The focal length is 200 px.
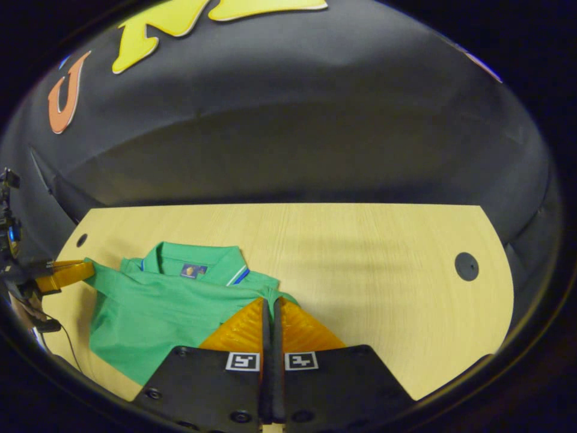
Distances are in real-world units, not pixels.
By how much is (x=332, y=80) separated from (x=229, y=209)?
11.07 inches

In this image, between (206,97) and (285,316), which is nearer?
(285,316)

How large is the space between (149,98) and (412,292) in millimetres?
474

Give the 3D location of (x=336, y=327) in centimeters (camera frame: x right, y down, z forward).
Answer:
(5.3, 12.8, 16.4)

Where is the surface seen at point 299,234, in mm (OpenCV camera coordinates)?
(15, 28, 270)

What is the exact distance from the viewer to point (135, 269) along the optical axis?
0.746 ft

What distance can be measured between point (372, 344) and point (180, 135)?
1.307ft

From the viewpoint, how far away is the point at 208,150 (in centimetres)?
26.5

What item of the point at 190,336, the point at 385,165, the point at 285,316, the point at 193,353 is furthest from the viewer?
the point at 385,165

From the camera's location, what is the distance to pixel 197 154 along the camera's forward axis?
0.270 m

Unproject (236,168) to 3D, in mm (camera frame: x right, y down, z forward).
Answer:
(-81, -88, 290)

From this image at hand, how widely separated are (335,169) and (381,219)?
110 mm

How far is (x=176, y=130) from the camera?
9.21 inches

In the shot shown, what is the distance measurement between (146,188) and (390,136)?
1.538 ft

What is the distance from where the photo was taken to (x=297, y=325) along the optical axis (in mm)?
97

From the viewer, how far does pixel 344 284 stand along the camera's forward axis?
0.668 ft

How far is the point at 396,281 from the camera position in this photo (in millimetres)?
194

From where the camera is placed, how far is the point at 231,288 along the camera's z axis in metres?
0.200

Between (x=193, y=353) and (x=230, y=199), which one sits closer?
(x=193, y=353)

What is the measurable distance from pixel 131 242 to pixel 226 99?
339 mm

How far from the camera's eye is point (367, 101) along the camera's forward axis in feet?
0.610

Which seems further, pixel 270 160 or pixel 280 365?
pixel 270 160

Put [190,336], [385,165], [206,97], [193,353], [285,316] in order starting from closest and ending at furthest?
[193,353]
[285,316]
[190,336]
[206,97]
[385,165]
